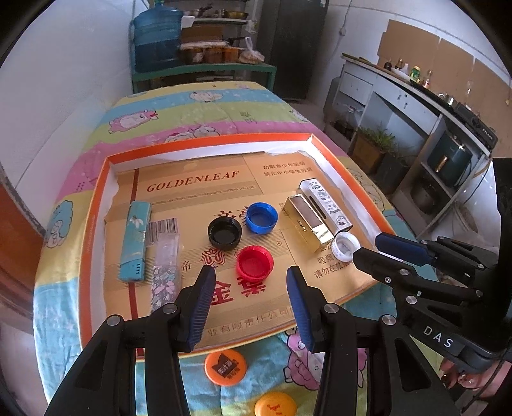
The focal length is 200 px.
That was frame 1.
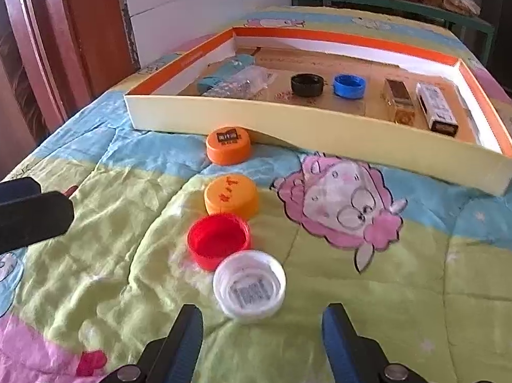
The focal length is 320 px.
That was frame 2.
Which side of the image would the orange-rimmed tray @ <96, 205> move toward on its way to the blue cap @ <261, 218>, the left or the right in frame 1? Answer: right
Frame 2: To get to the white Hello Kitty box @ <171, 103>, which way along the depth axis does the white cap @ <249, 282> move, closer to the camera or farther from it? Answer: farther
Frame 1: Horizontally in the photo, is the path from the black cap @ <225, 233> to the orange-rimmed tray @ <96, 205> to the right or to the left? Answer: left
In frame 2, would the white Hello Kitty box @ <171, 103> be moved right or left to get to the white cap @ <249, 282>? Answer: right
